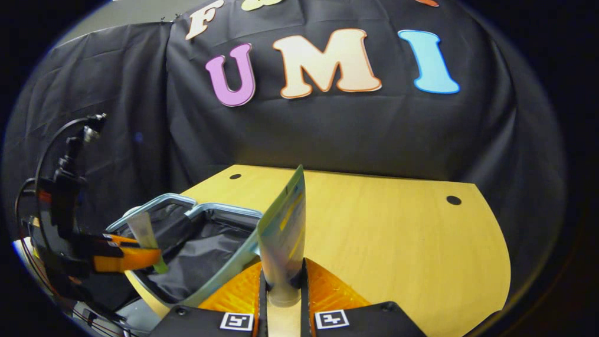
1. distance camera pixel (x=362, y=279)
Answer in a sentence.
The depth of pixel (x=362, y=279) is 285mm.
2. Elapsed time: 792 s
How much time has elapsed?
The elapsed time is 792 s.
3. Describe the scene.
A gripper with orange fingers holds a thin, flat item upright in front of a light wooden table. To the left is an open container with a pale blue-grey rim and a dark inside, with another black and orange gripper beside it. Black cloth hangs behind the table, with colourful letters on it.
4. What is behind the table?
A black cloth with colourful letters on it is behind the table.
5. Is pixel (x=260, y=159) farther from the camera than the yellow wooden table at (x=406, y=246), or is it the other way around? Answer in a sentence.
From the camera's viewpoint, the farther of pixel (x=260, y=159) and the yellow wooden table at (x=406, y=246) is pixel (x=260, y=159).
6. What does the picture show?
It shows a gripper holding a thin, upright item near a wooden table, with an open container to the left and a black curtain with colourful letters behind.
